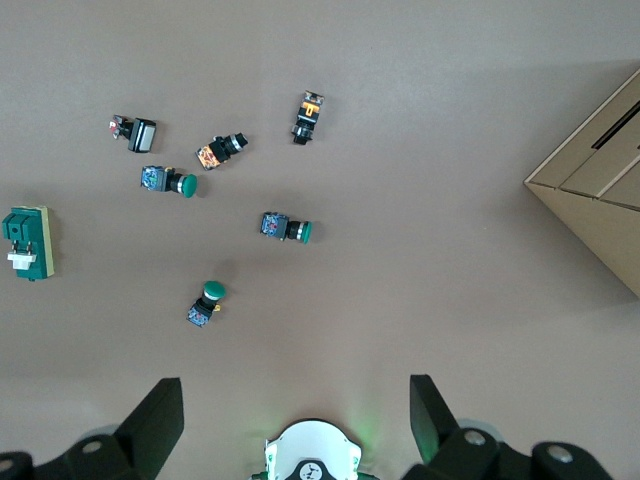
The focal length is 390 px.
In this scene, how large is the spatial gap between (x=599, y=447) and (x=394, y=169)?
68.6 centimetres

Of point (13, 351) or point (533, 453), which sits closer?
point (533, 453)

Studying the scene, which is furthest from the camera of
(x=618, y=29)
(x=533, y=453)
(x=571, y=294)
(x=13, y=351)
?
(x=13, y=351)

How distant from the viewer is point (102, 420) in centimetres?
75.5

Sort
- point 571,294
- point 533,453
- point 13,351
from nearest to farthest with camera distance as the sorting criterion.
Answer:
point 533,453, point 571,294, point 13,351

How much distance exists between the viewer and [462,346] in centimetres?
69.8

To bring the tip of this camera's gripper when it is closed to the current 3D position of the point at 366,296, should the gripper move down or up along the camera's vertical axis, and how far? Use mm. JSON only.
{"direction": "down", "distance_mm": 36}

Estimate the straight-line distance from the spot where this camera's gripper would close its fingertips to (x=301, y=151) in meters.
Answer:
0.488

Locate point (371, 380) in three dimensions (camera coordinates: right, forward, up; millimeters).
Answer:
(91, 720, -259)

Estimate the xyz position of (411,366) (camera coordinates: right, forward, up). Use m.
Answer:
(0.164, 0.711, -0.230)

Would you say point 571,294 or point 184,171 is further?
point 571,294

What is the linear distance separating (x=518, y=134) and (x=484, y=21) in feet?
0.566

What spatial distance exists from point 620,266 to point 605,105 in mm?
244

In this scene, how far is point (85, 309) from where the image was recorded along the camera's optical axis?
27.15 inches

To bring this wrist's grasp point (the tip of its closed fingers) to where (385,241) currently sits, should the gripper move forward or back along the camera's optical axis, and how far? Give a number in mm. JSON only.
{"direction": "forward", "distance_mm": 483}

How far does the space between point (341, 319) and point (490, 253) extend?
278 millimetres

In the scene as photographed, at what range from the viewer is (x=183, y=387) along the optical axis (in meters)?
0.731

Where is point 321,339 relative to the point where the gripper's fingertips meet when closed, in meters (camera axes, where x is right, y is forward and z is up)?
(0.009, 0.535, -0.117)

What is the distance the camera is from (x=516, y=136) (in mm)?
596

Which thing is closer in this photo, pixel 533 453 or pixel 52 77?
pixel 533 453

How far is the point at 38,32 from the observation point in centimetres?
56.7

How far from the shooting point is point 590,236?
581 mm

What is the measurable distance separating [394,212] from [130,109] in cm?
44.5

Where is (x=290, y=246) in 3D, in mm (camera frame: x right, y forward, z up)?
(-54, 651, -8)

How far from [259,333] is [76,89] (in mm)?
491

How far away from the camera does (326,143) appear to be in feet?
1.983

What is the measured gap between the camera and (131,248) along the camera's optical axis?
0.656 m
